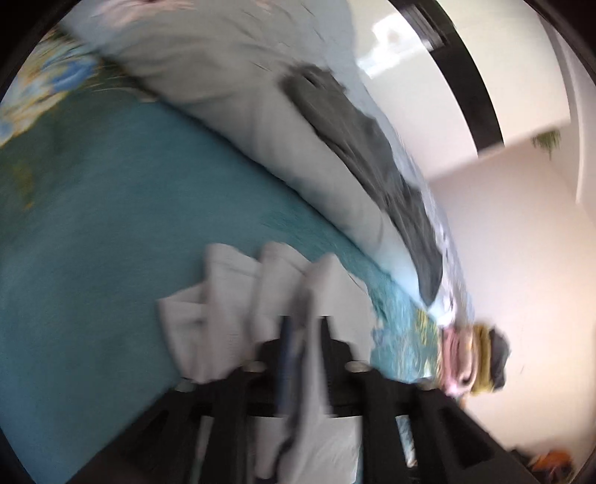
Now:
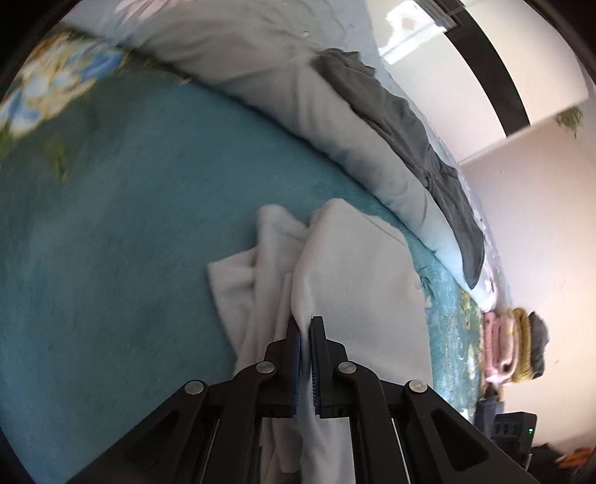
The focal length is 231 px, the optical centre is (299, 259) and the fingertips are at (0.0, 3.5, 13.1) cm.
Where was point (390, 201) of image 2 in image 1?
[345, 227]
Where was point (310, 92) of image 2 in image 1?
[271, 116]
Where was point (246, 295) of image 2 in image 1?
[195, 330]
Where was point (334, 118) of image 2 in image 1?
[292, 145]
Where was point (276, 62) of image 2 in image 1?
[240, 84]
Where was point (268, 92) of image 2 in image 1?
[227, 116]
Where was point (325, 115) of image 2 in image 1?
[283, 141]
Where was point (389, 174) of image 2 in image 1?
[345, 201]
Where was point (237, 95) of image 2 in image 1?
[198, 117]
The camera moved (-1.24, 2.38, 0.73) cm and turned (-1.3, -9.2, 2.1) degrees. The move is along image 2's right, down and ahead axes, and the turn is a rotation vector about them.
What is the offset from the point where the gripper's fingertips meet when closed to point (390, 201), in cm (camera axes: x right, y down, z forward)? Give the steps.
In image 1: (345, 227)
Lens distortion: too large to triangulate
Estimated depth ≈ 26.9 cm
Right of the camera ≈ 11.5 cm
Down from the camera ≈ -7.3 cm
From the fingertips = (right, down, depth) - fingertips = (11.5, -7.3, 26.9) - (0.0, 3.5, 13.1) = (11.5, -10.8, 13.8) cm
Between the fingers? no
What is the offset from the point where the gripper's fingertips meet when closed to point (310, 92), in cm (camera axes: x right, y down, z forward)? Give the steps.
In image 1: (271, 116)
Lens distortion: too large to triangulate
Estimated depth ≈ 17.9 cm
Right of the camera ≈ 1.0 cm
Down from the camera ≈ -16.2 cm
From the fingertips = (right, down, depth) - fingertips = (1.0, -16.2, 17.9) - (0.0, 3.5, 13.1) = (1.0, -19.7, 4.8) cm
Between the fingers? no
